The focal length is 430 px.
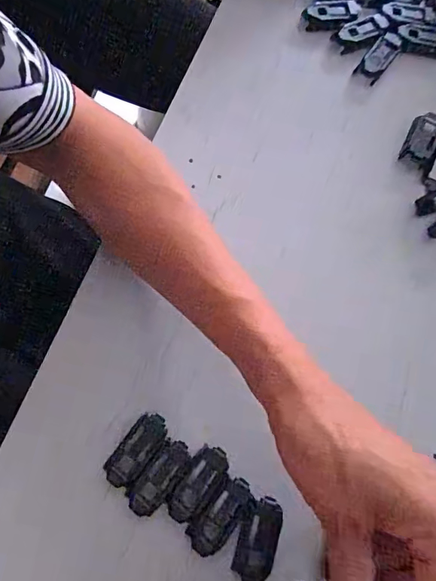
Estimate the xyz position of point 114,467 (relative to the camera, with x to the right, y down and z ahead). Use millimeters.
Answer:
(-70, 115, 284)

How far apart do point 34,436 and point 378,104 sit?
0.39 metres

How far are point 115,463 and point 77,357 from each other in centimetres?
8.0

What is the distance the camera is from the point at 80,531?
0.996 feet

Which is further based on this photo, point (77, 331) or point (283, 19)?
point (283, 19)

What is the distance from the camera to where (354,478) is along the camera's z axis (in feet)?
0.70

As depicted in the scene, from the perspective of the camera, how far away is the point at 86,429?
1.035 feet

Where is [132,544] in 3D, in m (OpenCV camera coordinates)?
(-0.061, 0.172, 0.302)

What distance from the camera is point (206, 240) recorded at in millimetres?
250

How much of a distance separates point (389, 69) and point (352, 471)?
34.4 centimetres

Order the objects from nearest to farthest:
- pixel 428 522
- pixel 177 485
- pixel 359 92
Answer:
pixel 428 522, pixel 177 485, pixel 359 92

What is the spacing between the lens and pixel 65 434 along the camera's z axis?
12.30 inches

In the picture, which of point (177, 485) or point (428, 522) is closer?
point (428, 522)

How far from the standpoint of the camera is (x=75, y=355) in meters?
0.32

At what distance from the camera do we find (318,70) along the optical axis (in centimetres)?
39.8

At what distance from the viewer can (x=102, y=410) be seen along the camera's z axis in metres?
0.32

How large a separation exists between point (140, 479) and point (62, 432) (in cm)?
7.2

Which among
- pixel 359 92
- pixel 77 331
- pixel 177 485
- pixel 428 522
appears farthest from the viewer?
pixel 359 92

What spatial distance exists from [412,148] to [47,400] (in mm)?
354

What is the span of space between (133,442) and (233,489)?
2.79 inches

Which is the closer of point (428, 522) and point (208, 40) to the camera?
point (428, 522)

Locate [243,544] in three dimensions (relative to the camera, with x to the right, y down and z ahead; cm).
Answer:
(1.3, 15.9, 28.9)

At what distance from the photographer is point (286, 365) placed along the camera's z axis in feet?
0.75
